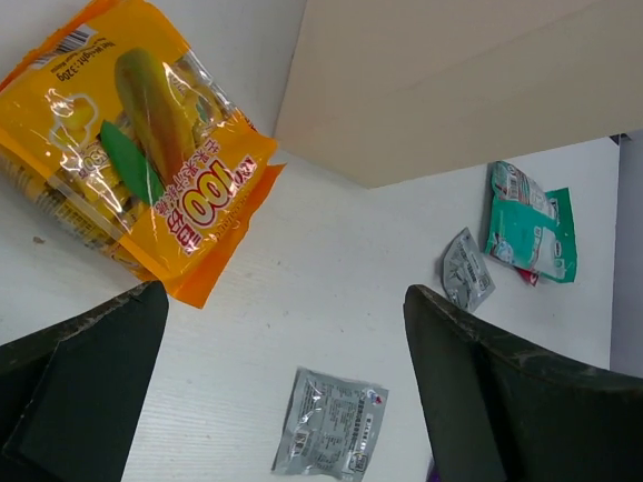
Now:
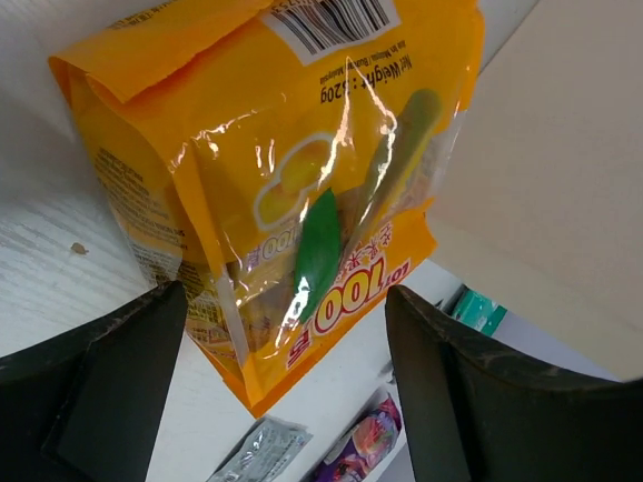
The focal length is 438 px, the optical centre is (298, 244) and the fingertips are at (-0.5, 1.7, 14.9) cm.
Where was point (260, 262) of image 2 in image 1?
[87, 173]
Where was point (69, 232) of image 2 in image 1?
[26, 230]
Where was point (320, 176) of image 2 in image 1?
[93, 115]
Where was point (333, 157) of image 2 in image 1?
[93, 103]
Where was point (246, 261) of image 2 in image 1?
[73, 173]
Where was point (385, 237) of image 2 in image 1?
[213, 148]
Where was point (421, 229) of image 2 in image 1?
[254, 137]
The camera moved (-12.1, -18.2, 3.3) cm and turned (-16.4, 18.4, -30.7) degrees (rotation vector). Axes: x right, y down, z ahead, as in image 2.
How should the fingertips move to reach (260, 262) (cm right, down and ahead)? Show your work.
Same point in image 1: (87, 173)
Lens distortion: small
Corrected for the turn = (87, 173) rotated by (16.4, -18.4, 30.7) degrees = (-30, -190)
Disparity in y = -190 − 262 = -452 px
Pixels from centre = -190 − 244 = -434 px
Depth = (focal length × move down − pixels from centre × move ahead) ÷ disparity = (438 × (-18.2) − (-434) × 3.3) ÷ (-452) = (-7971.6 − (-1432.2)) ÷ (-452) = -6539.4 ÷ (-452) = 14.5 cm
Right of the camera = (x − centre x) × depth ÷ focal length = (260 − 298) × 14.5 ÷ 438 = -1.3 cm
Down from the camera = (y − centre y) × depth ÷ focal length = (262 − 244) × 14.5 ÷ 438 = 0.6 cm
Offset = (right, down, depth) − fingertips = (-1.3, 0.6, 14.5) − (-0.5, 1.7, 14.9) = (-0.8, -1.1, -0.4) cm
If I closed now, would that point be between the fingertips? maybe
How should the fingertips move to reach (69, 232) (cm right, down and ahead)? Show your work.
Same point in image 1: (26, 230)
Lens distortion: small
Corrected for the turn = (26, 230) rotated by (16.4, -18.4, 30.7) degrees = (-162, -179)
Disparity in y = -179 − 232 = -411 px
Pixels from centre = -179 − 244 = -423 px
Depth = (focal length × move down − pixels from centre × move ahead) ÷ disparity = (438 × (-18.2) − (-423) × 3.3) ÷ (-411) = (-7971.6 − (-1395.9)) ÷ (-411) = -6575.7 ÷ (-411) = 16.0 cm
Right of the camera = (x − centre x) × depth ÷ focal length = (69 − 298) × 16.0 ÷ 438 = -8.4 cm
Down from the camera = (y − centre y) × depth ÷ focal length = (232 − 244) × 16.0 ÷ 438 = -0.4 cm
Offset = (right, down, depth) − fingertips = (-8.4, -0.4, 16.0) − (-0.5, 1.7, 14.9) = (-7.9, -2.1, 1.1) cm
If I closed now, would that point be between the fingertips? no
